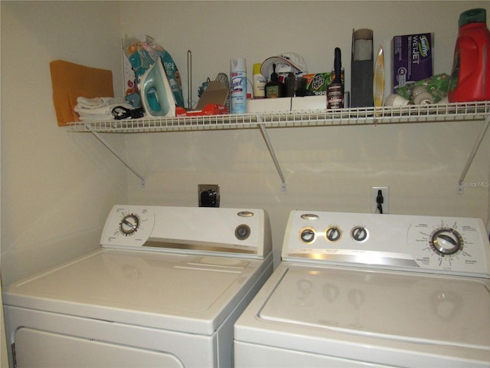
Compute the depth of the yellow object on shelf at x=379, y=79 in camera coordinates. 141 cm
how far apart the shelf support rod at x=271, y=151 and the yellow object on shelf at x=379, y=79 45 cm
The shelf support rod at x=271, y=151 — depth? 156 cm
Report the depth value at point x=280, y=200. 174 cm
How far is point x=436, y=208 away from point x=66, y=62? 149 cm
